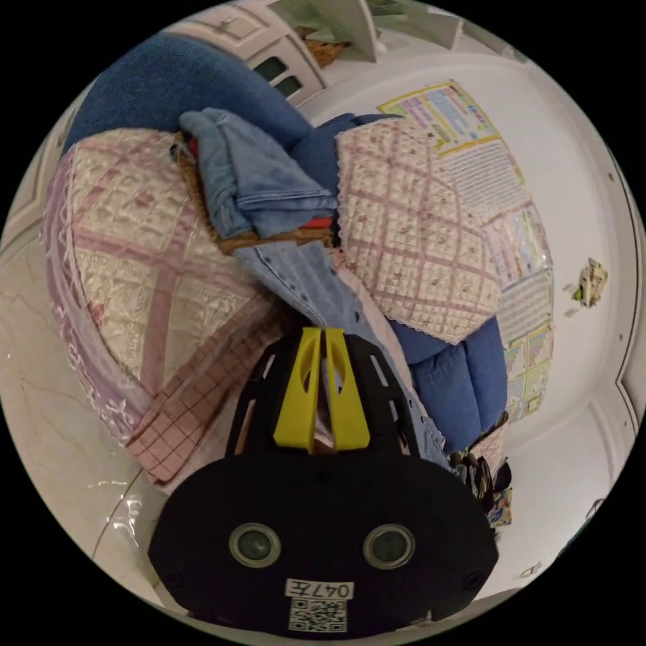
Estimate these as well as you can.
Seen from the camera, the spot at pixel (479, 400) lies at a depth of 2.6 meters.
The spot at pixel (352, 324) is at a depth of 1.5 meters.
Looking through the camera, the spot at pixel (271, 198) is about 0.8 meters away.
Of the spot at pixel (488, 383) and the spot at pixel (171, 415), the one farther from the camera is the spot at pixel (488, 383).
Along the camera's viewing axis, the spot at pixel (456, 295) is 2.0 meters out.
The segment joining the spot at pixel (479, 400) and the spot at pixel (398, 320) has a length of 2.4 meters.
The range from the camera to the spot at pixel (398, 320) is 2.1 meters.
